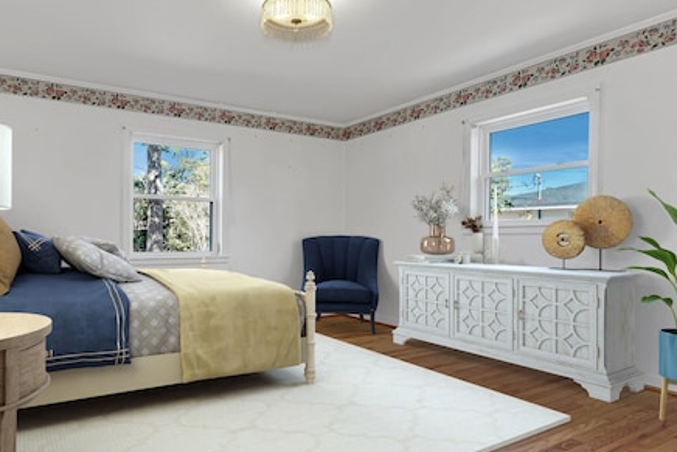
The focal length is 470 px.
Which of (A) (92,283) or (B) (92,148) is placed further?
(B) (92,148)

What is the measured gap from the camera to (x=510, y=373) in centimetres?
363

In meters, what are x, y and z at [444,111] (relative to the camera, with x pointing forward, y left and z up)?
(4.83, -1.01, 1.13)

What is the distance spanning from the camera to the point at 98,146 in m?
4.27

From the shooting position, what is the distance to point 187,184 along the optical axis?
16.2ft

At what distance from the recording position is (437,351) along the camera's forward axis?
4.18 metres

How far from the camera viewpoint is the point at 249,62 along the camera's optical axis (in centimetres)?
388

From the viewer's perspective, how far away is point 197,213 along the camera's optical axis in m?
5.00

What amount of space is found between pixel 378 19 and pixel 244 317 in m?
2.13

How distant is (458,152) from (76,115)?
3.64m

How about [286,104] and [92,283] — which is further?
[286,104]

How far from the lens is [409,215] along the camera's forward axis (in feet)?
16.9

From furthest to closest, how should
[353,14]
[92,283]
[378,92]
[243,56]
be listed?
[378,92] → [243,56] → [353,14] → [92,283]

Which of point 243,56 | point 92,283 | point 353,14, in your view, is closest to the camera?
point 92,283

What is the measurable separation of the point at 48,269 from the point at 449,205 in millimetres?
3375

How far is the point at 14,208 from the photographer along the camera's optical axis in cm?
381

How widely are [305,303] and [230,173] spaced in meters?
2.44

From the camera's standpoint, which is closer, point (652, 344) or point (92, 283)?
point (92, 283)

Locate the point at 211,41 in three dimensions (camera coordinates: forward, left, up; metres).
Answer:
(3.41, 0.95, 1.37)

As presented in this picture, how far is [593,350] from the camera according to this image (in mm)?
3203

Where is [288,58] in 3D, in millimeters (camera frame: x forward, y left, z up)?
(3823, 426, 1364)

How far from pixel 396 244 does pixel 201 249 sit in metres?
2.15

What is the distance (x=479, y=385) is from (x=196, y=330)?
1.92 meters
